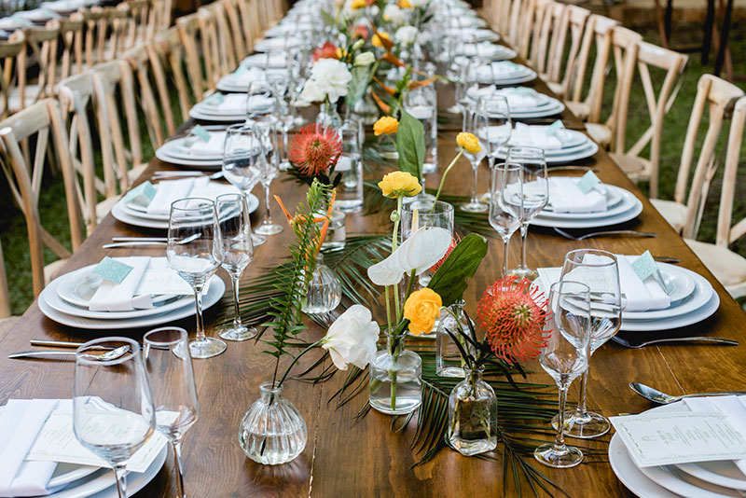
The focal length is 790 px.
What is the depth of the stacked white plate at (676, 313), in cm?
134.7
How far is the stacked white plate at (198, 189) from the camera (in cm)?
180.4
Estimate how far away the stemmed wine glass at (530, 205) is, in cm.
150.1
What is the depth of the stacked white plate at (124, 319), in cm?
135.3
